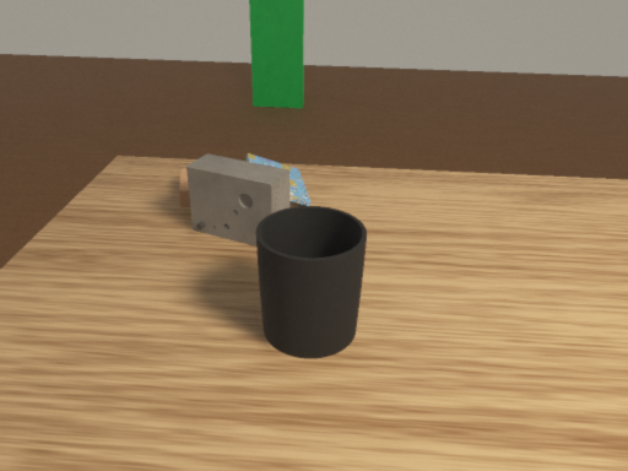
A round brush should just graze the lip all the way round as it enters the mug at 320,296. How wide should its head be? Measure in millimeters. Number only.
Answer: 90
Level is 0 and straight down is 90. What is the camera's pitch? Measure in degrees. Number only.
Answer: 30
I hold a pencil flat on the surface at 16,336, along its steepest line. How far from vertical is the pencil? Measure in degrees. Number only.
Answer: 90
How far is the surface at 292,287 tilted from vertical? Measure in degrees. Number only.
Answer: 1
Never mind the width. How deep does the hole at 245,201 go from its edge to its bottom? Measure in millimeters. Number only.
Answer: 4
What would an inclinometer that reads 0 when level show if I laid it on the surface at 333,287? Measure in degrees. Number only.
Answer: 89
